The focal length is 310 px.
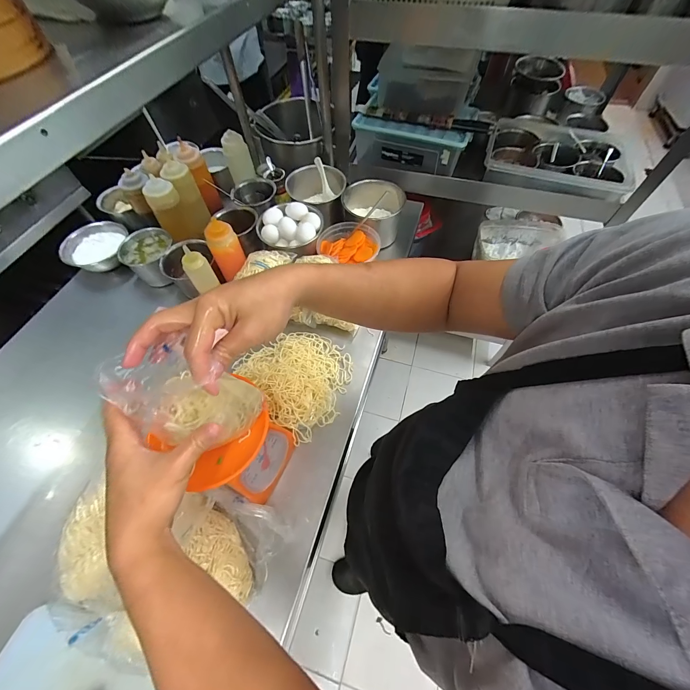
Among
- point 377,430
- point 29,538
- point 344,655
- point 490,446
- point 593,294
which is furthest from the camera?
point 377,430

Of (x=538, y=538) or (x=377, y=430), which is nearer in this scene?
(x=538, y=538)

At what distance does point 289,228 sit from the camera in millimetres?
713

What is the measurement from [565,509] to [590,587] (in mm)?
39

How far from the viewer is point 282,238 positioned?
0.72 m

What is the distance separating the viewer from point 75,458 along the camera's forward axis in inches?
22.16

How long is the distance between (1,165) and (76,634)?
62.25 inches

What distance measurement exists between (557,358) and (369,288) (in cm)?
19.4

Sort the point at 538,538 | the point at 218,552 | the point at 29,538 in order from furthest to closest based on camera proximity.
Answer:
the point at 29,538, the point at 218,552, the point at 538,538

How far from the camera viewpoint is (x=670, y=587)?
4.68 inches

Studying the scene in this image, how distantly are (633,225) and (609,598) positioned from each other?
0.25 m

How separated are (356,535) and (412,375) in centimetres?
87.2

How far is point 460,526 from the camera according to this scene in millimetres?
255

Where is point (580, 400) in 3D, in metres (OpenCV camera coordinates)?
(0.157, 0.037, 0.205)

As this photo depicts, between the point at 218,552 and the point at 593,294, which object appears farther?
the point at 218,552

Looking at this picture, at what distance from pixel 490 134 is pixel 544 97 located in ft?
1.54

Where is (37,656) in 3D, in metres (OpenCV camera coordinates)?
(-0.405, 0.410, 0.405)

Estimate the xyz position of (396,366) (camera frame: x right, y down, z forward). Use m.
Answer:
(0.264, 0.110, 1.565)

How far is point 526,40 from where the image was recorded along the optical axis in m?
0.66

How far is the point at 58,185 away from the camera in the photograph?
1329 mm

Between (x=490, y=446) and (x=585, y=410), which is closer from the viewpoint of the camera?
(x=585, y=410)

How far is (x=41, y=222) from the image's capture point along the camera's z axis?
4.463ft

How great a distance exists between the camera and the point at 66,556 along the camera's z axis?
1.356ft
